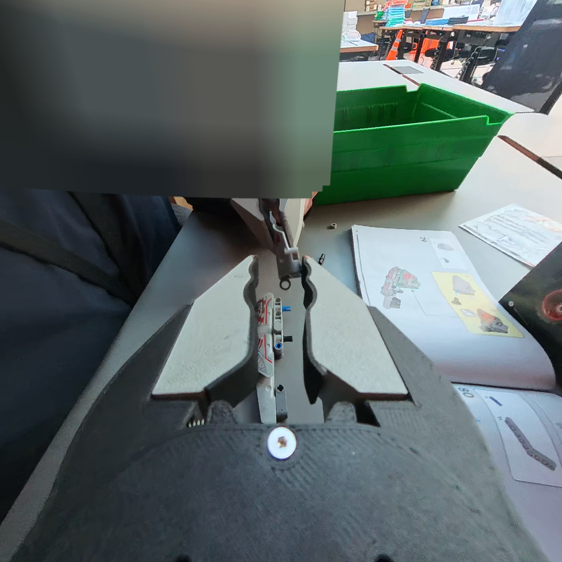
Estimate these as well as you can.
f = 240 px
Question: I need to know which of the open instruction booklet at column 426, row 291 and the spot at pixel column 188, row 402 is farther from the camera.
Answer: the open instruction booklet at column 426, row 291

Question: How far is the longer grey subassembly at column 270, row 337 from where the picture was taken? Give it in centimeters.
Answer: about 19.9 cm

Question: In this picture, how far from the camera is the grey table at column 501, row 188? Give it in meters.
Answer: about 0.369 m

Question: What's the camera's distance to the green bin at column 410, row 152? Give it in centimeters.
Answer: about 30.9 cm

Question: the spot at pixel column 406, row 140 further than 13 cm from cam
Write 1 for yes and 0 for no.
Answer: 1

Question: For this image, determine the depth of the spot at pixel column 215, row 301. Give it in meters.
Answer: about 0.097 m

